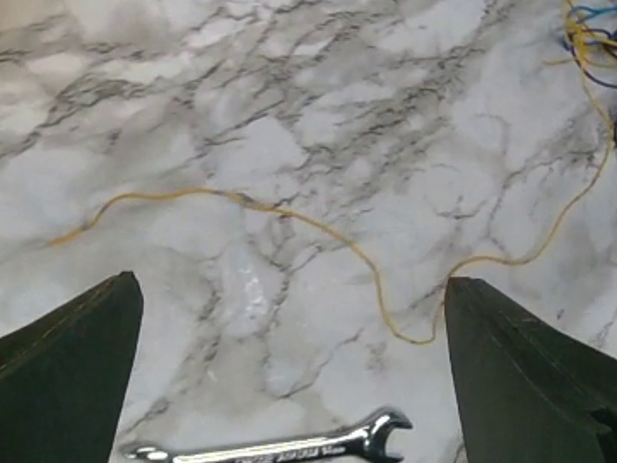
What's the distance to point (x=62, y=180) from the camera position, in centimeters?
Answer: 27.0
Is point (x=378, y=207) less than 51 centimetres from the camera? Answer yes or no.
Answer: yes
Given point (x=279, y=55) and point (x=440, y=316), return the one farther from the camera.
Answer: point (x=440, y=316)
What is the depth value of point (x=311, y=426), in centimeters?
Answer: 32.8
